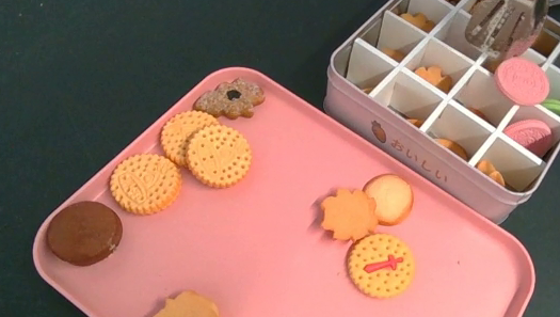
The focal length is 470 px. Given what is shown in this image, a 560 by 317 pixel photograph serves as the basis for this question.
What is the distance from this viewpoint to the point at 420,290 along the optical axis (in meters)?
0.317

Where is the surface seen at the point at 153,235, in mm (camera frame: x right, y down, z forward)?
(-88, 55, 342)

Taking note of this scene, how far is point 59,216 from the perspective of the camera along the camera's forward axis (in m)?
0.334

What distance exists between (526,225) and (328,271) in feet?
0.540

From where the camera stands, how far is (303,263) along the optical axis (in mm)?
330

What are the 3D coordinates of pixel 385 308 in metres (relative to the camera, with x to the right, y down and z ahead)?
(0.073, 0.105, 0.311)

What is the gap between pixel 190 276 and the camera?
1.071 feet

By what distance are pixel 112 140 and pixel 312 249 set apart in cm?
17.9

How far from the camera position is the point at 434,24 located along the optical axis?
40.7cm

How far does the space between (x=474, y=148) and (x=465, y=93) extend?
5.6cm

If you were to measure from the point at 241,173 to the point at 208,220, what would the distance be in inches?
1.64

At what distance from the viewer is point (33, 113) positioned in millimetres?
399

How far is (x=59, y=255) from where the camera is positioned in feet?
1.053

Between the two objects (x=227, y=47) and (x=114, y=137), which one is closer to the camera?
(x=114, y=137)

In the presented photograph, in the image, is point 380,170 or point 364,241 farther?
point 380,170

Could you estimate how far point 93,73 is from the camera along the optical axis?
16.52 inches

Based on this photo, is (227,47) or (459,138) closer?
(459,138)

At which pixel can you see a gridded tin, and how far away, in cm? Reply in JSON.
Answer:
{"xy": [417, 156], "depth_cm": 34.2}
